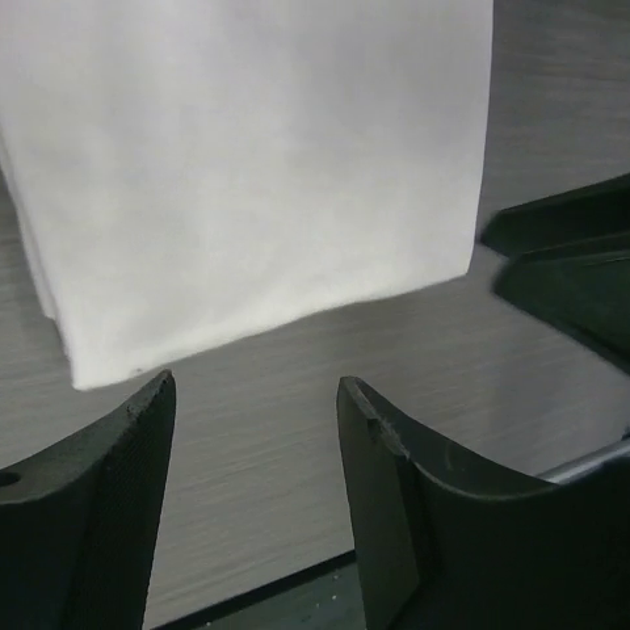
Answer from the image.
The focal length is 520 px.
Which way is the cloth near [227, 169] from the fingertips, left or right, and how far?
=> Roughly 16 millimeters to the left for the cloth near [227, 169].
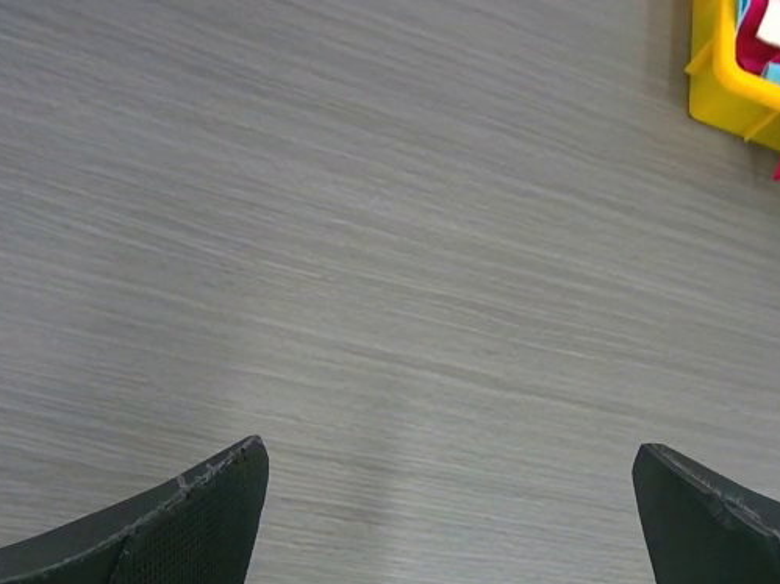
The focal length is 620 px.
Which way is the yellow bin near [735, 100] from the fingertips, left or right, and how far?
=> Roughly 211 millimeters to the right for the yellow bin near [735, 100].
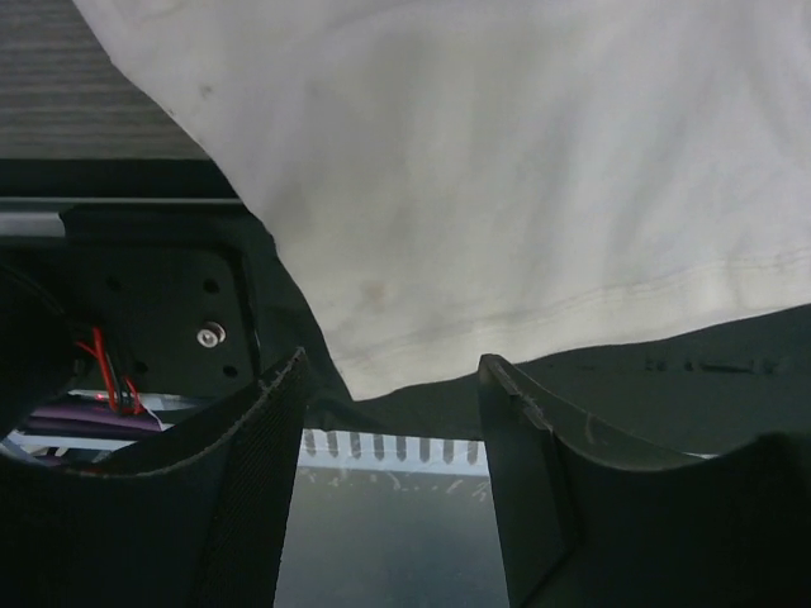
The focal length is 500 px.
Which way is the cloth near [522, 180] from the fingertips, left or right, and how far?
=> Roughly 44 millimeters to the right for the cloth near [522, 180].
